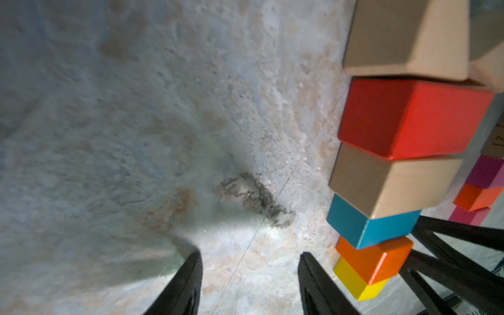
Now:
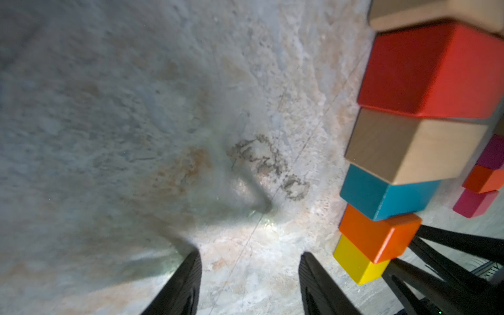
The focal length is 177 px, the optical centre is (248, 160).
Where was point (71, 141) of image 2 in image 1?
[67, 191]
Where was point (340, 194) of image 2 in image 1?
[327, 220]
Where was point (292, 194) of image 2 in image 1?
[278, 222]
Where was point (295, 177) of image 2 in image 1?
[280, 207]
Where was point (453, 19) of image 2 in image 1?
[415, 76]
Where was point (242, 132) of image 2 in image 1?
[226, 172]
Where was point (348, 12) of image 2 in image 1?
[324, 62]
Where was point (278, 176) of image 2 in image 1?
[263, 207]
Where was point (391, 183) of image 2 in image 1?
[370, 217]
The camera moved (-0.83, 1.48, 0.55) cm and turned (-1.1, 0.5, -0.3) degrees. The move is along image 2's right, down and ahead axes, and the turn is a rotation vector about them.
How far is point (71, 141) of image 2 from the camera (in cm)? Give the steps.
Match in image 1: (67, 191)
Lens distortion: small
Without the rotation = (67, 191) rotated by (1.1, -0.5, 0.3) degrees = (64, 187)
Parallax in y = 187 − 141 = 46 px
Pixels from centre = 187 − 160 = 27 px
Depth = (focal length × move down − pixels from centre × move ahead) ÷ parallax = (177 × 1.48 − 27 × 0.55) ÷ 46 = (261.96 − 14.85) ÷ 46 = 247.11 ÷ 46 = 5.4 cm
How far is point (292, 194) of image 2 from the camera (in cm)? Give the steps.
Match in image 1: (278, 222)
Lens distortion: small
Without the rotation = (278, 222) rotated by (1.1, -0.5, 0.3) degrees = (276, 218)
Parallax in y = 218 − 194 = 24 px
Pixels from centre = 218 − 160 = 58 px
Depth = (focal length × move down − pixels from centre × move ahead) ÷ parallax = (177 × 1.48 − 58 × 0.55) ÷ 24 = (261.96 − 31.9) ÷ 24 = 230.06 ÷ 24 = 9.6 cm
